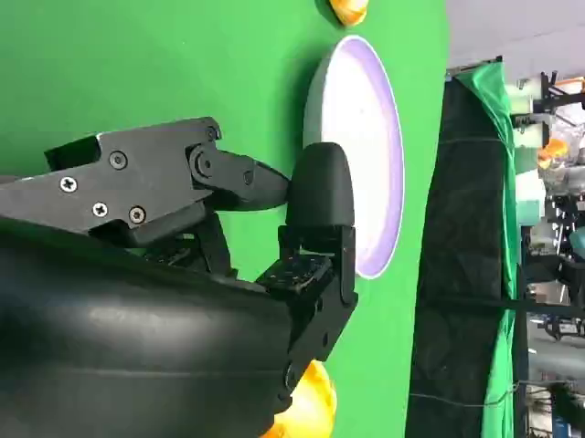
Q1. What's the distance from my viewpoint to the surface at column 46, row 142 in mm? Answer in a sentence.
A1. The range from the camera to the surface at column 46, row 142 is 129 millimetres.

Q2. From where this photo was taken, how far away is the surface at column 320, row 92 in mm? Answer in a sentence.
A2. From the viewpoint of this photo, the surface at column 320, row 92 is 254 millimetres away.

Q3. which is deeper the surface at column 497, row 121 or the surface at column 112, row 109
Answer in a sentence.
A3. Of the surface at column 497, row 121 and the surface at column 112, row 109, the one farther from the camera is the surface at column 497, row 121.

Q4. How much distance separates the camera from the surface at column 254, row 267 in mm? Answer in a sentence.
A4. In camera coordinates, the surface at column 254, row 267 has a depth of 239 millimetres.

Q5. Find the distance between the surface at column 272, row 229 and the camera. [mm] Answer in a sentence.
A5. In this image, the depth of the surface at column 272, row 229 is roughly 255 millimetres.

